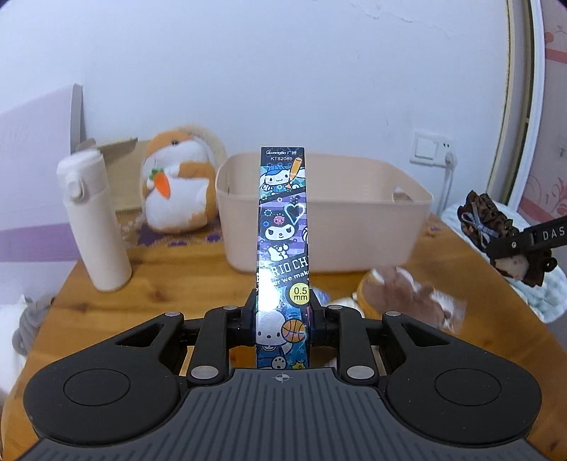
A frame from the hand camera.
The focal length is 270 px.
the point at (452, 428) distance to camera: 3.5 cm
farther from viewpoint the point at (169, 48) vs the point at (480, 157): the point at (480, 157)
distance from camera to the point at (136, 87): 42.4 cm
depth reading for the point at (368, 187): 49.5 cm
